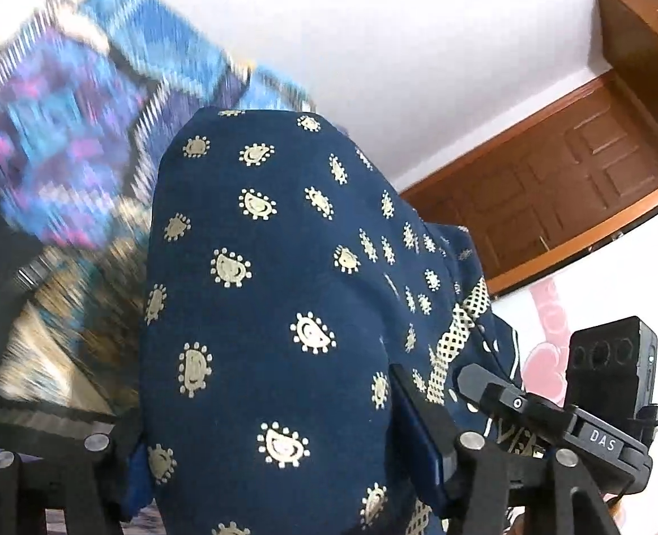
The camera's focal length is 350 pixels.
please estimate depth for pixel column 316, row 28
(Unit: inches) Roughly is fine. 44 inches.
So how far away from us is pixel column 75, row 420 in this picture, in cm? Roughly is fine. 18 centimetres.
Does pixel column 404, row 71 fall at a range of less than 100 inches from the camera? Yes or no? Yes.
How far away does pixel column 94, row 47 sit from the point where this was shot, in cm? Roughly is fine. 29 centimetres.
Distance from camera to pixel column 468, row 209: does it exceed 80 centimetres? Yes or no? Yes.
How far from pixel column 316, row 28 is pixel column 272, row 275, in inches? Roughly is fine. 54 inches.
